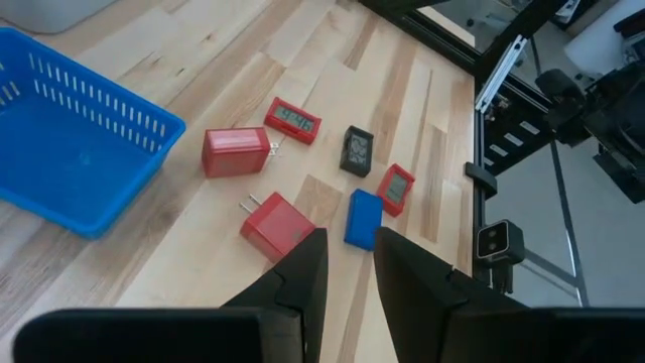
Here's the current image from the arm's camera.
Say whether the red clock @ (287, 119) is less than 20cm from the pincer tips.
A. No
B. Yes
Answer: A.
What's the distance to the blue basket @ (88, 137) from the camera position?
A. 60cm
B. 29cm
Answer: B.
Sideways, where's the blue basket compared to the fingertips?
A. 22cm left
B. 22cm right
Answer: A.
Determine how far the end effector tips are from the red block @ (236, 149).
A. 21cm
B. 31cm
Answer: A.
